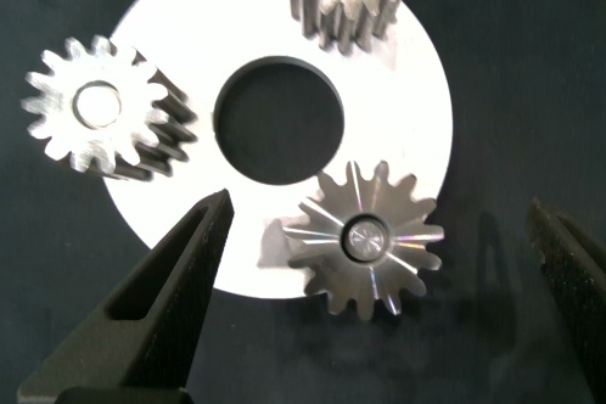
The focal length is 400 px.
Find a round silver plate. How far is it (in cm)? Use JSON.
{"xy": [202, 38], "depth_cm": 15.1}
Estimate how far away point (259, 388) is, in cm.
16.0
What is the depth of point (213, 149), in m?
0.150
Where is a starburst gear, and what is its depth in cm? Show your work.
Pixel: (112, 110)
Edges: (83, 171), (135, 51)
Size in pixels = √((135 - 83)² + (171 - 51)²) = 131 px
Actual size ≈ 4.1 cm
Depth = focal length × actual size / size in pixels = 400 × 4.1 / 131 = 12.5 cm
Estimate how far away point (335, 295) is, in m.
0.122
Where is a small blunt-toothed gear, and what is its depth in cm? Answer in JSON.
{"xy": [344, 20], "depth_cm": 14.0}
